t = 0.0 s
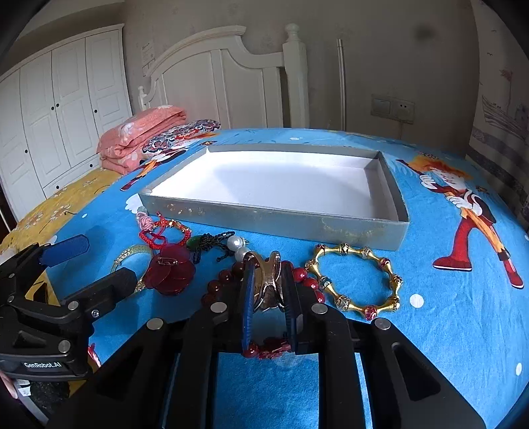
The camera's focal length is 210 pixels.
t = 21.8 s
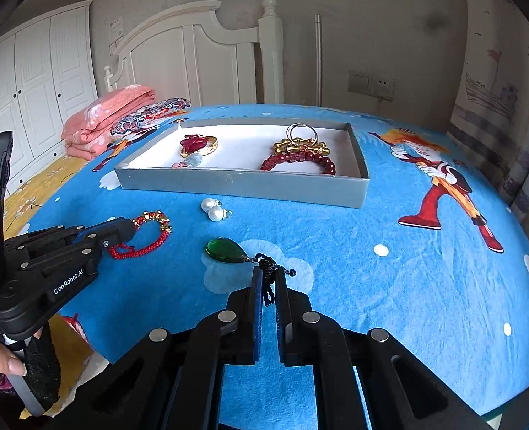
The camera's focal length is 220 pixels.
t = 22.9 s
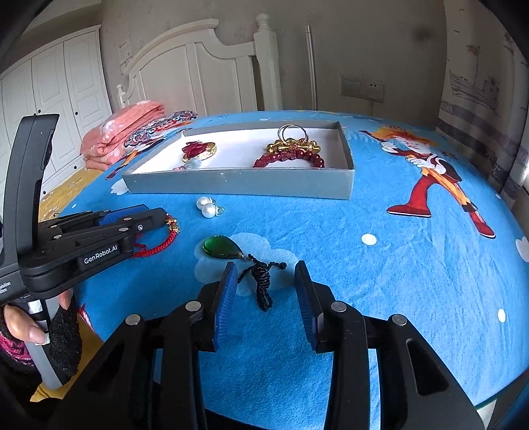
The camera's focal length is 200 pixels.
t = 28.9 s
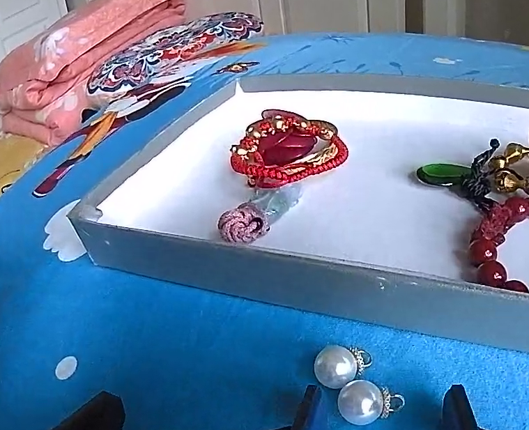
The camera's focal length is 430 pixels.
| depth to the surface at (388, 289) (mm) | 128 |
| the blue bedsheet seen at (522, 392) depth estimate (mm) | 109 |
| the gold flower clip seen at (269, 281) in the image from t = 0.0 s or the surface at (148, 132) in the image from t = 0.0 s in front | gold flower clip seen at (269, 281) in the image from t = 0.0 s |
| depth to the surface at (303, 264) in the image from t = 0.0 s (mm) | 157 |
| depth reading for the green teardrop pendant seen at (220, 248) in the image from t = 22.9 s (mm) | 152 |
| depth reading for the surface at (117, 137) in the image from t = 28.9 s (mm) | 387 |
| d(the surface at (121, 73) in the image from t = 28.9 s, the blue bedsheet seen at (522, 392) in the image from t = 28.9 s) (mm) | 808 |
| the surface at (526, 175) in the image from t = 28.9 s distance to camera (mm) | 188 |
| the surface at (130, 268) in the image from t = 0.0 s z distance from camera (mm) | 168 |
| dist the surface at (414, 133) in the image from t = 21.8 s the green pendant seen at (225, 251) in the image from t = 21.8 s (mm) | 485 |
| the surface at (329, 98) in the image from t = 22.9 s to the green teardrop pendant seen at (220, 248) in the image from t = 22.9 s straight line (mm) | 824 |
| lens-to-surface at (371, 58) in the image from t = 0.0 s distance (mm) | 529 |
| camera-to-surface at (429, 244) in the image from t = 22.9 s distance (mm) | 130 |
